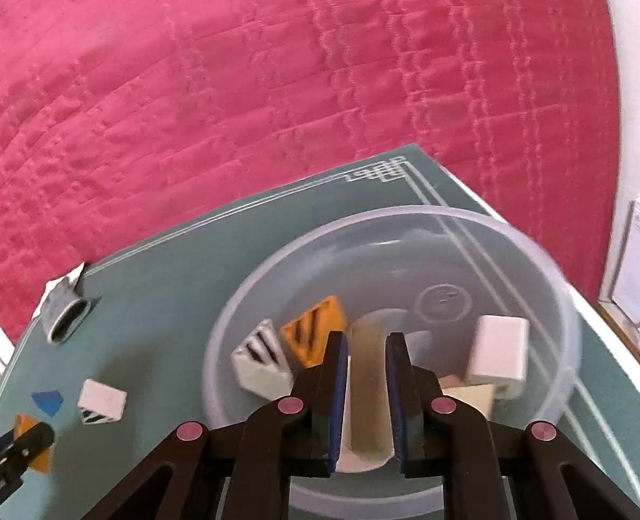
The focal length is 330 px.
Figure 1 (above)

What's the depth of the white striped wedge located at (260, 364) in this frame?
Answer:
17.8 centimetres.
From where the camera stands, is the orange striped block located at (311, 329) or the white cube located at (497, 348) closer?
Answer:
The white cube.
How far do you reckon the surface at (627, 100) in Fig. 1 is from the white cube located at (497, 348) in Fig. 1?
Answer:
69.3 centimetres.
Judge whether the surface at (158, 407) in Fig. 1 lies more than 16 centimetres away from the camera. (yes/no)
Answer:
Yes.
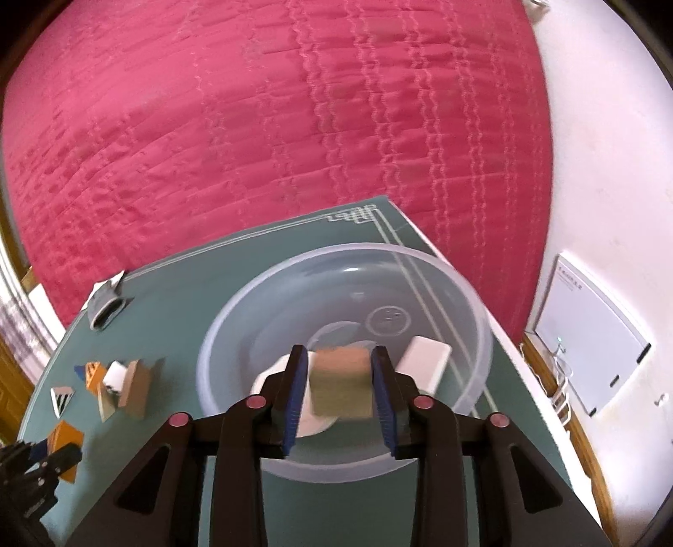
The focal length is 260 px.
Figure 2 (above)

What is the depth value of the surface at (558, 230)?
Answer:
52.6 centimetres.
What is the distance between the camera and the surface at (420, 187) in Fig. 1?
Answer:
34.8 centimetres.
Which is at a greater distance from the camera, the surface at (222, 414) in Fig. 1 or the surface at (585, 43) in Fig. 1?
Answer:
The surface at (585, 43) in Fig. 1.
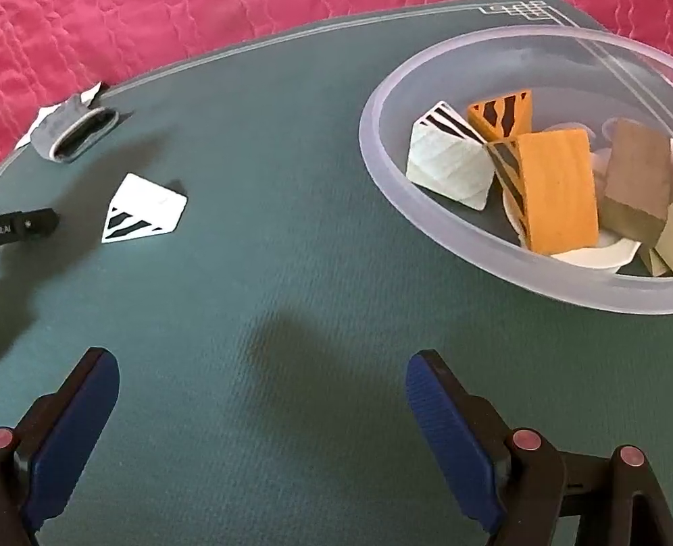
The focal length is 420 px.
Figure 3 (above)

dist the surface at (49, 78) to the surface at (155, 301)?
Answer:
55.6 centimetres.
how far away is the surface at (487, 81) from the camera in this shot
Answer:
23.3 centimetres.
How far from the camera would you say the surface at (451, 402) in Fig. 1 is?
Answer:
7.4 centimetres.
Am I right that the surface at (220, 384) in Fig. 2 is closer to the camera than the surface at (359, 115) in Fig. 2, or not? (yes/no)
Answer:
Yes.
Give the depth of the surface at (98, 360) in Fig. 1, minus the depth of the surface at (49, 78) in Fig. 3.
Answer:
-19.3 centimetres.
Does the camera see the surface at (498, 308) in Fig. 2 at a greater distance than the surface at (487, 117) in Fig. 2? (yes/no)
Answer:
Yes.
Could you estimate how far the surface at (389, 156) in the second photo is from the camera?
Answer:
43.6 centimetres.
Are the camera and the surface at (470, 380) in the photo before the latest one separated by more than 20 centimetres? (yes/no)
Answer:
No.
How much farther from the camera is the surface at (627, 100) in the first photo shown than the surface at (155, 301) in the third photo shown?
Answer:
19.7 centimetres.
